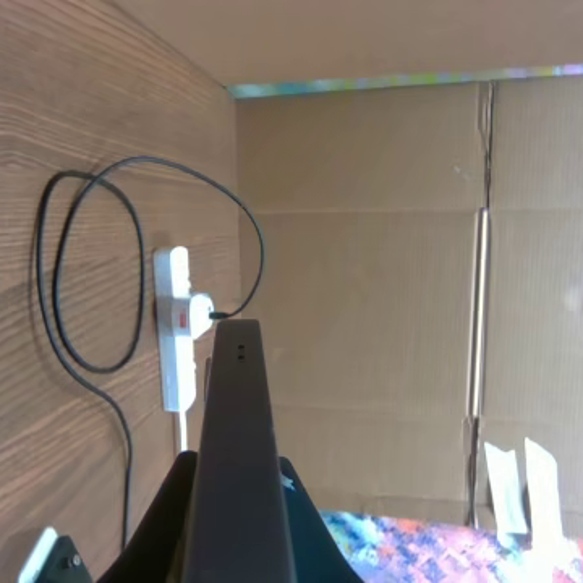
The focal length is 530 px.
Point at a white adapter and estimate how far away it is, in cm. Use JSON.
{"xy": [182, 308], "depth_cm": 62.6}
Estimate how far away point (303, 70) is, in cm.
81.7
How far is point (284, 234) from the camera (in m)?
0.987
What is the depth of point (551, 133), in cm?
85.1
